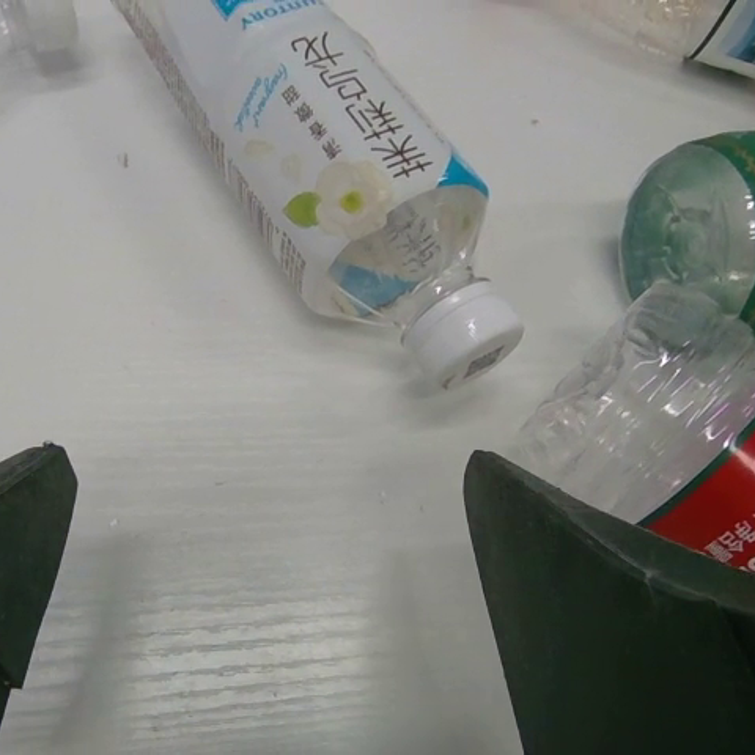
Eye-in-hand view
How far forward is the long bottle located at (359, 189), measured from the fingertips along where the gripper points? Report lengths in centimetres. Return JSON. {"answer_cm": 7.2}
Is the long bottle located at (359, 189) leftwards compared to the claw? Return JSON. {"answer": false}
